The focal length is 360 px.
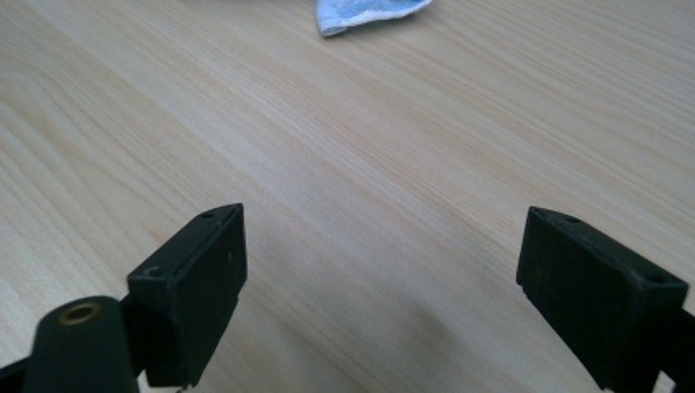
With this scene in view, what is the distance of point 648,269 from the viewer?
0.206 feet

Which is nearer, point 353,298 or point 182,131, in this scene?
point 353,298

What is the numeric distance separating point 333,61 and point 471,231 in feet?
0.355

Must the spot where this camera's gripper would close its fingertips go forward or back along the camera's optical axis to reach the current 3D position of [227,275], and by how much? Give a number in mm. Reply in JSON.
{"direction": "back", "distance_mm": 32}

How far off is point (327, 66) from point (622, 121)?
0.159m

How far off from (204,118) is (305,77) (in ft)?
0.171

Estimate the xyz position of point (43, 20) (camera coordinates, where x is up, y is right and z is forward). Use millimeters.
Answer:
(85, -147, 172)

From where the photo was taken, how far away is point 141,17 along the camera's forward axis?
0.181 metres

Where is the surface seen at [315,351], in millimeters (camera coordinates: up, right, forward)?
(-51, -10, 116)

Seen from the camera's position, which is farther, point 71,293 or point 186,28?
point 186,28

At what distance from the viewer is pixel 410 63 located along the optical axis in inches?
7.45

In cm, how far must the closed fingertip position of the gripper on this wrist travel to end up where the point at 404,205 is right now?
3.6

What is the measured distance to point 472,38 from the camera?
0.207m

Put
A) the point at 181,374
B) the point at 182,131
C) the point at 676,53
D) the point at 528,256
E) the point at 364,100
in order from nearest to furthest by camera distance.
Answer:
the point at 181,374
the point at 528,256
the point at 182,131
the point at 364,100
the point at 676,53

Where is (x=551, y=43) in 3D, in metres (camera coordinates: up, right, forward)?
(0.093, 0.125, 0.215)

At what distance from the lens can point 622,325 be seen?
2.47 inches

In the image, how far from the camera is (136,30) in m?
0.176

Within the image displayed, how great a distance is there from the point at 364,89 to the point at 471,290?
10.5 centimetres

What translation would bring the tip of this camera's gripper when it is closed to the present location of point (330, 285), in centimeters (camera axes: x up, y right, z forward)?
(-2.5, -1.5, 1.4)

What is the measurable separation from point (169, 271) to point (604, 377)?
8.2 centimetres

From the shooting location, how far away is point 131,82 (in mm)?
160

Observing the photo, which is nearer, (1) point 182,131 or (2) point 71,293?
(2) point 71,293

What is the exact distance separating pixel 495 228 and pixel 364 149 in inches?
2.51

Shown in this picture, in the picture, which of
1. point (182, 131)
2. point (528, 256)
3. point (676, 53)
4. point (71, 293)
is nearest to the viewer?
point (528, 256)

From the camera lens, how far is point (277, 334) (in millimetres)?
117

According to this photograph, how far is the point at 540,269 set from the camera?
0.281 feet

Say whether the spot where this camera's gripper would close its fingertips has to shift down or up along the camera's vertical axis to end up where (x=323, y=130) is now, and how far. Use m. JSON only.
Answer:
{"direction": "up", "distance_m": 0.036}
